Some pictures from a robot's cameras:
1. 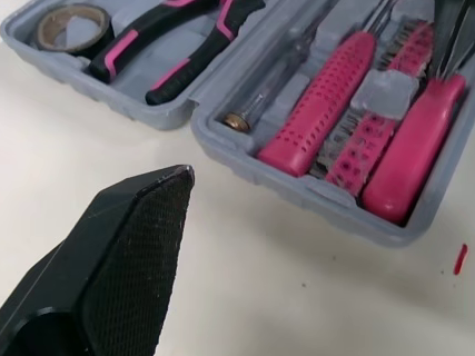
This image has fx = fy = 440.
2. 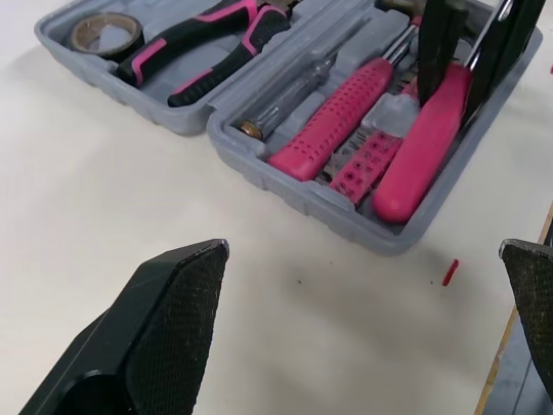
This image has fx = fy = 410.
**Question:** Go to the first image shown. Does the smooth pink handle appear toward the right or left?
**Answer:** right

